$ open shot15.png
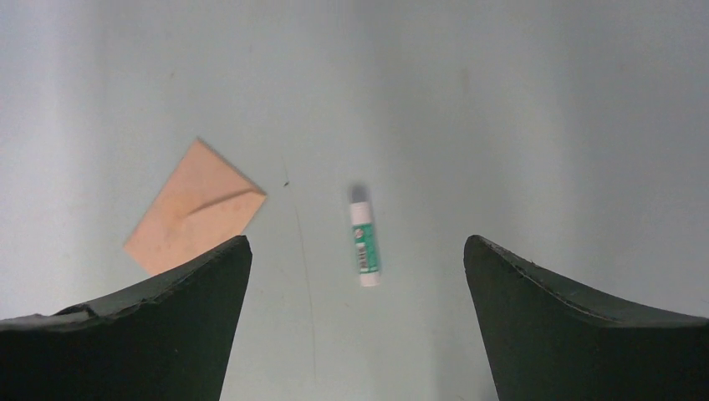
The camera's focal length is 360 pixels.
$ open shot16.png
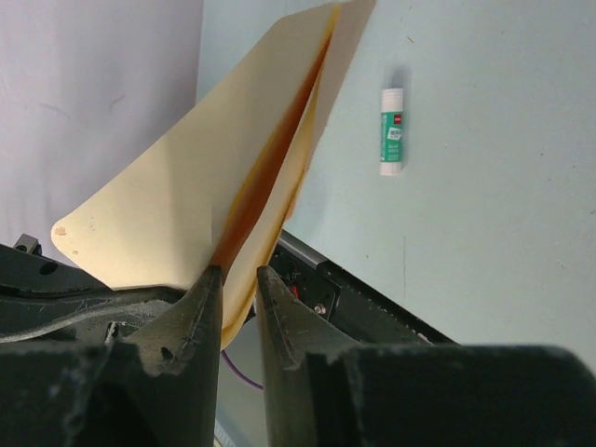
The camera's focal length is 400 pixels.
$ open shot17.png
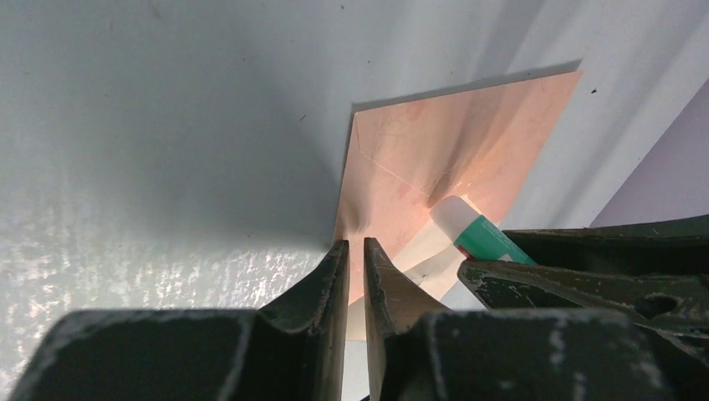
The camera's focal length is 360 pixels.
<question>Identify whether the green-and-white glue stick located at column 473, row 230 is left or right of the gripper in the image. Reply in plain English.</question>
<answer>With respect to the fingers, the green-and-white glue stick located at column 473, row 230 is located on the right.</answer>
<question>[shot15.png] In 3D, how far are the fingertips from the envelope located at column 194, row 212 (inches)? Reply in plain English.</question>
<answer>The distance separating the envelope located at column 194, row 212 from the fingertips is 12.5 inches.</answer>
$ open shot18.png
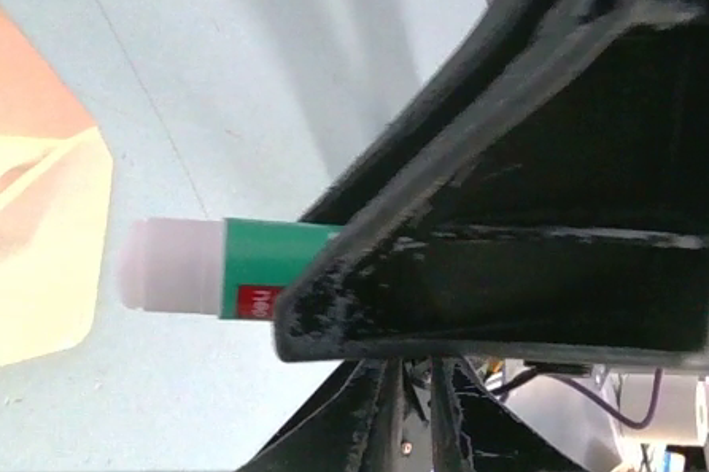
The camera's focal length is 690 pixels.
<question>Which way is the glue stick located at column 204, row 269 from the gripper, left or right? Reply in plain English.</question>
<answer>With respect to the fingers, the glue stick located at column 204, row 269 is located on the left.</answer>
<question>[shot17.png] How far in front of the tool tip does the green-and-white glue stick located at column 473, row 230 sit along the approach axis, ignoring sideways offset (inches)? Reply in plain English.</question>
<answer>The approach-axis offset between the TCP and the green-and-white glue stick located at column 473, row 230 is 0.4 inches.</answer>
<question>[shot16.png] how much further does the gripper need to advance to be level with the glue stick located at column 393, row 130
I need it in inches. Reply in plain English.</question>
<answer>Along the tool axis, the glue stick located at column 393, row 130 sits beyond the tool tip by 8.9 inches.</answer>
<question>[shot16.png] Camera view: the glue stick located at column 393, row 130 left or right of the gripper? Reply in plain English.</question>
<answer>To center on the glue stick located at column 393, row 130, the arm must translate right.</answer>
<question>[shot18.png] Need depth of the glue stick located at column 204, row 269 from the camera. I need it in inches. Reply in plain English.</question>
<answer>The glue stick located at column 204, row 269 lies at roughly 4.8 inches from the camera.</answer>
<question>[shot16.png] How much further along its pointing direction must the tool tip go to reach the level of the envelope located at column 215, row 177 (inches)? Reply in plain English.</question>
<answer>The axial distance from the jaws to the envelope located at column 215, row 177 is 0.4 inches.</answer>
